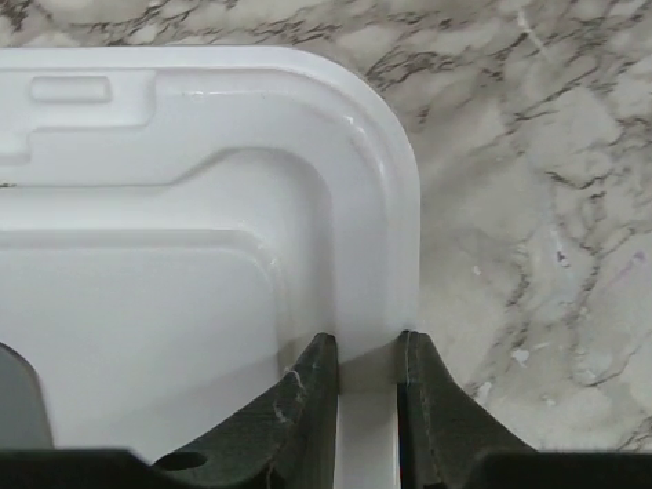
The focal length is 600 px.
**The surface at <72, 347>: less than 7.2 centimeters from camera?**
No

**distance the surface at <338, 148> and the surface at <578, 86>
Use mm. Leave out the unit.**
160

